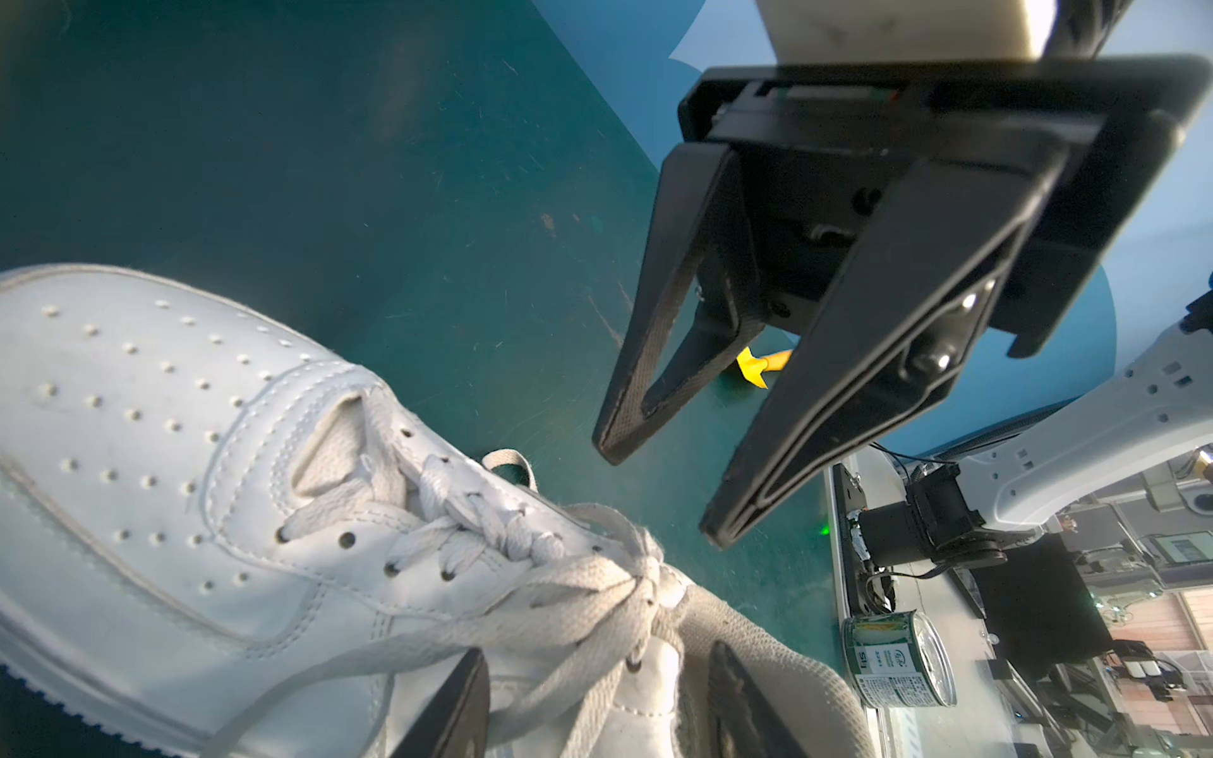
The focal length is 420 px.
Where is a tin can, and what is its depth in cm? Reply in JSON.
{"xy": [899, 664], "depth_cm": 36.3}
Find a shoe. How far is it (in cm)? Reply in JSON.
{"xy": [263, 559], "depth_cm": 10.5}
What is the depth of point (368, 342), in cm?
20.0
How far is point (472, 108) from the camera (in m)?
0.32
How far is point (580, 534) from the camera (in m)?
0.12
